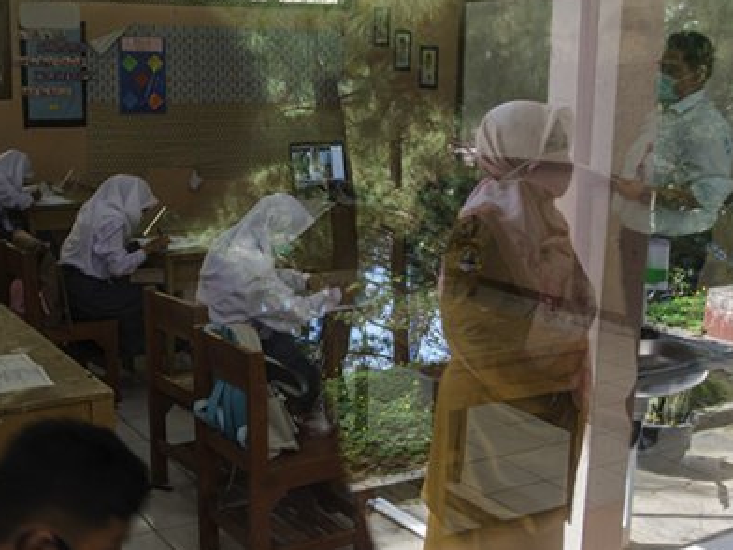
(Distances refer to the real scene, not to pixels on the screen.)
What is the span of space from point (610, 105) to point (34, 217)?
3.34 meters

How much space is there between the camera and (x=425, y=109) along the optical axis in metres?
2.94

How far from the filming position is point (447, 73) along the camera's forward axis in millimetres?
2547

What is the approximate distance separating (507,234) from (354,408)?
3.49 feet

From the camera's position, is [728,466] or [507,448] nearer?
[507,448]

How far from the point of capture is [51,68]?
502 centimetres

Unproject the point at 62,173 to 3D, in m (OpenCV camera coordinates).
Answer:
(-1.49, -0.50, 5.14)

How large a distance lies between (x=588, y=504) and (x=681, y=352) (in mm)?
433

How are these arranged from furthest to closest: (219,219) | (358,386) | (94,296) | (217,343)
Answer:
(219,219) > (94,296) > (358,386) > (217,343)

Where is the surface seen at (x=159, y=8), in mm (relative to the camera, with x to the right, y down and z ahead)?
(-992, -1275, 5084)

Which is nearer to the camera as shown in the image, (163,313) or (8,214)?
(163,313)

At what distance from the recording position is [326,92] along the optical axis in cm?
431

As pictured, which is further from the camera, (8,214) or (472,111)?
(8,214)

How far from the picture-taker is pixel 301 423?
95.0 inches

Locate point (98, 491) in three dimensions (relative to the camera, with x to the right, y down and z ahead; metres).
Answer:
(-0.23, 0.18, 0.87)

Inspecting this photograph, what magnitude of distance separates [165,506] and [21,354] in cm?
65

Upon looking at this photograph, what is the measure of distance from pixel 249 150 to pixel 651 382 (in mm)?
3310

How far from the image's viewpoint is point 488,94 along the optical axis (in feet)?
6.66

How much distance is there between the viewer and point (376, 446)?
8.22 feet

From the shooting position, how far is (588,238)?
1.89m

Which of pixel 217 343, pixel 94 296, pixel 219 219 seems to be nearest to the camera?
pixel 217 343

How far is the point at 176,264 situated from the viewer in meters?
3.85

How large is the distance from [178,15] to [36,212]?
1.24 metres
